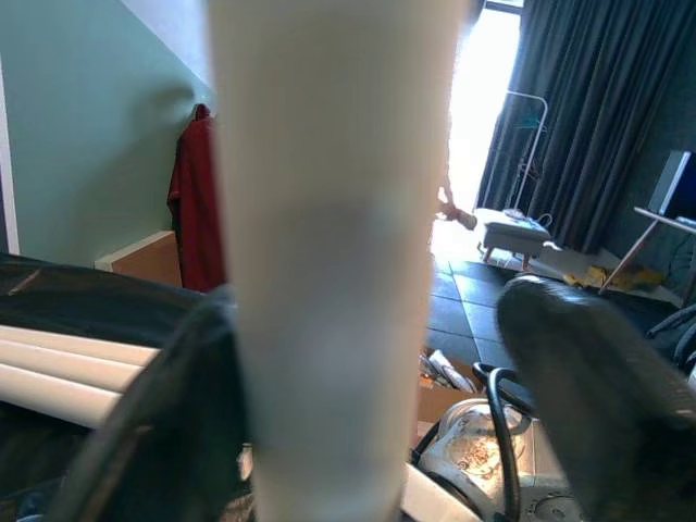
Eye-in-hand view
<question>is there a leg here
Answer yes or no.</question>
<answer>yes</answer>
